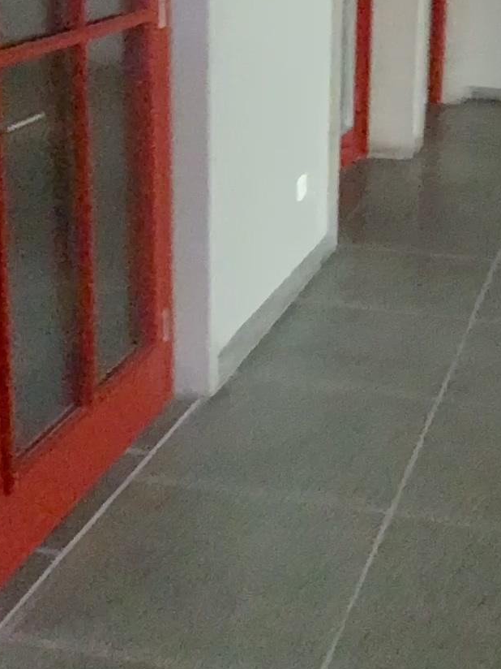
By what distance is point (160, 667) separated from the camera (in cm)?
256

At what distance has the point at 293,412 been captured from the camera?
11.9ft

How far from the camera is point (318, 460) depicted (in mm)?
3350

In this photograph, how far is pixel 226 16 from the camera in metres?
3.62

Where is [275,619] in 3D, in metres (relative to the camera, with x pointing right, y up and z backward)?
(0.05, -0.57, -2.70)

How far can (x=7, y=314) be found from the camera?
2.85 metres

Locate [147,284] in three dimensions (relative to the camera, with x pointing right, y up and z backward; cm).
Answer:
(-27, 14, -348)

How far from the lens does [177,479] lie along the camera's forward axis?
129 inches

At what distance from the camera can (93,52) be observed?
3.09 meters

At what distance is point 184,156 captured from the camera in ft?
11.3

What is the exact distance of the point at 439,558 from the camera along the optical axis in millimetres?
2904

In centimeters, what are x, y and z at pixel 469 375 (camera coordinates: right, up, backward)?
(66, -12, -386)
